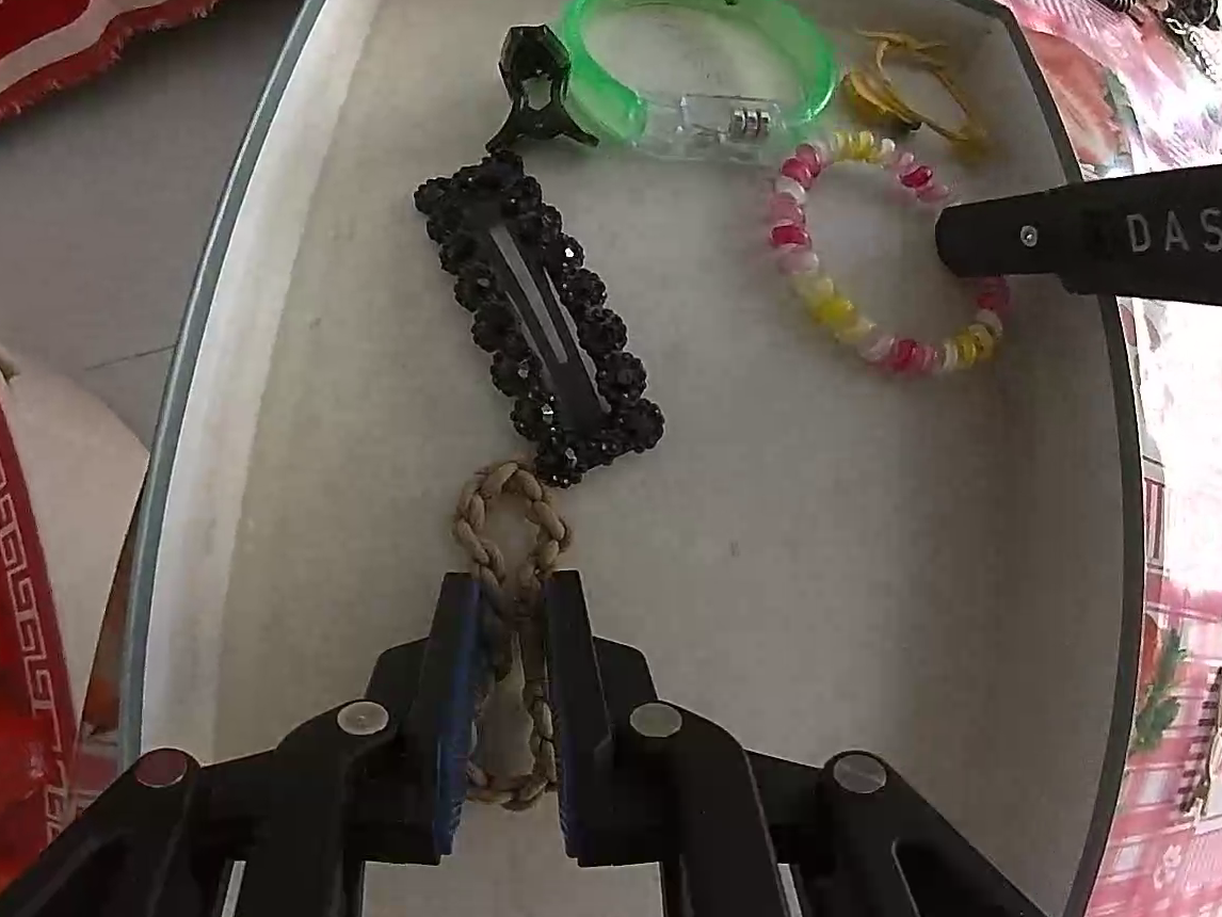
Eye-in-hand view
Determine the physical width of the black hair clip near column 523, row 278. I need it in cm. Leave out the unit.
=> 3.0
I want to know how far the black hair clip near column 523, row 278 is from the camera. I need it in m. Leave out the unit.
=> 0.139
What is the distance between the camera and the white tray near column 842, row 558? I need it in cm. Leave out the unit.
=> 13.0
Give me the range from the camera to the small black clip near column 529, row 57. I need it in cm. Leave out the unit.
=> 13.1
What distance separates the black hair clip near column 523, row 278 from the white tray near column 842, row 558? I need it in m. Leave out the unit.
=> 0.093
